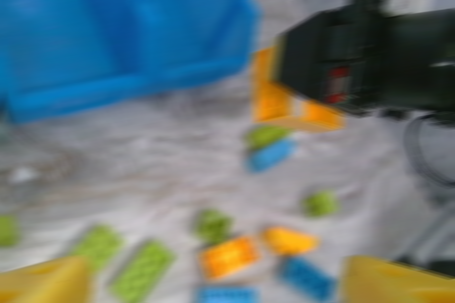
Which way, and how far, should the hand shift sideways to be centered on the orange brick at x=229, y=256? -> Right: 1.6 centimetres.
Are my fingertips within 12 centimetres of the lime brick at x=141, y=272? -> Nope.
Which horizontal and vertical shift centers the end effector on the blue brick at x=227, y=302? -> Right: 1.3 centimetres, down: 21.2 centimetres.
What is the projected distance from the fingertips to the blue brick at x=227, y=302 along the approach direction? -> About 16.3 centimetres.
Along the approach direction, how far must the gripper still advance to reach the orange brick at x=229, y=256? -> About 20.1 centimetres.
